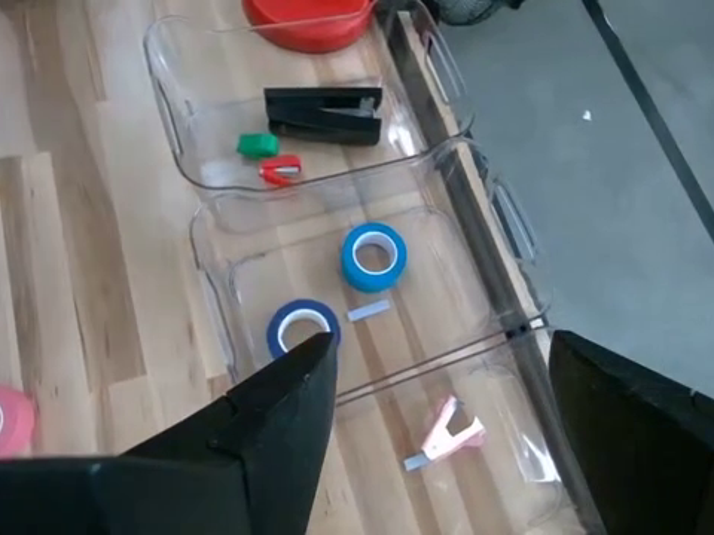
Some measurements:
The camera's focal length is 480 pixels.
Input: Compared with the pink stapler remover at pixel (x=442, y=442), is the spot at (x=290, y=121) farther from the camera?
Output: yes
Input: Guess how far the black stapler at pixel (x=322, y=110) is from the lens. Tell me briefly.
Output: I'd say 49.2 cm.
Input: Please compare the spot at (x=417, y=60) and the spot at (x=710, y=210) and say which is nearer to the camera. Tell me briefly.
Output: The spot at (x=417, y=60).
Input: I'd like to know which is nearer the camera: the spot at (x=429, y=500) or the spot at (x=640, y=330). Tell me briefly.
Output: Looks like the spot at (x=429, y=500).
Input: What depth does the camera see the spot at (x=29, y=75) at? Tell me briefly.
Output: It's about 50.2 cm away.
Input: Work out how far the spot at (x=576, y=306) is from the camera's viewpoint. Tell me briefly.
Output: It's 144.3 cm away.
